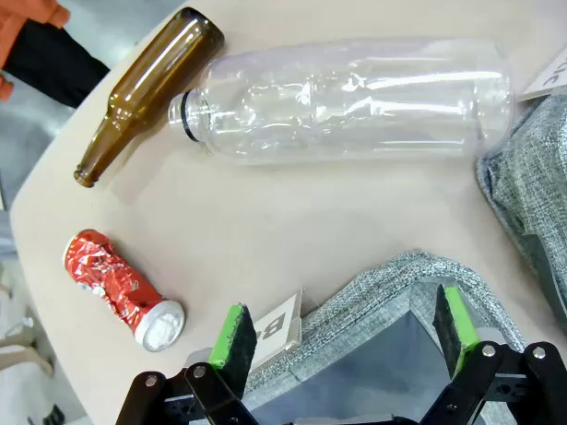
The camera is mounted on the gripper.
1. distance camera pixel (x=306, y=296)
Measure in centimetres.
It's roughly 24.4 cm from the lens.
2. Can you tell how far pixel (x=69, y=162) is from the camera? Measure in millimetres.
I'd estimate 331 mm.
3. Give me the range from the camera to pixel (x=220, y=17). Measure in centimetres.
About 29.7 cm.
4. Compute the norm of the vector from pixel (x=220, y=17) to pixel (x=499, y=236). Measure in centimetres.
32.1 cm or so.
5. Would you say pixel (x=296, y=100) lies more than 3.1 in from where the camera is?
Yes.
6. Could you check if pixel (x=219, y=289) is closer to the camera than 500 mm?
Yes.
